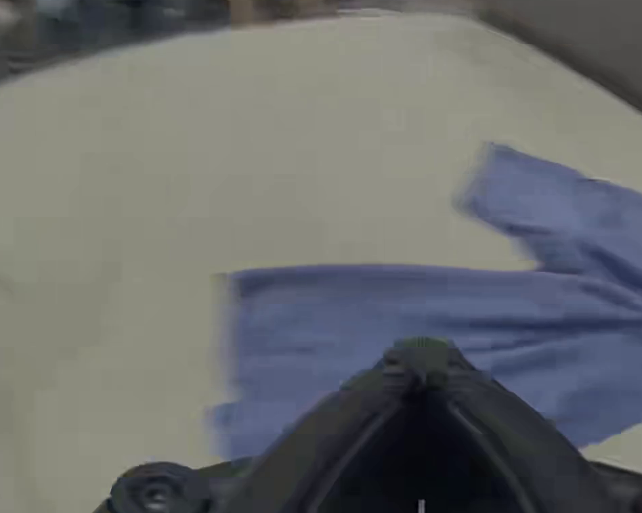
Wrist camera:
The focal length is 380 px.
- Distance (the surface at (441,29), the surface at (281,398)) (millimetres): 1202
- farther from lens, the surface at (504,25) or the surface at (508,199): surface at (504,25)
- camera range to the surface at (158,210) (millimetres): 536
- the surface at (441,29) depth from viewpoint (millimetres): 1062
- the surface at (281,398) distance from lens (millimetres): 344
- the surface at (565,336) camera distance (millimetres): 338
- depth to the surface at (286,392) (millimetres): 347
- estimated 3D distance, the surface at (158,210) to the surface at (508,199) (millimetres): 496
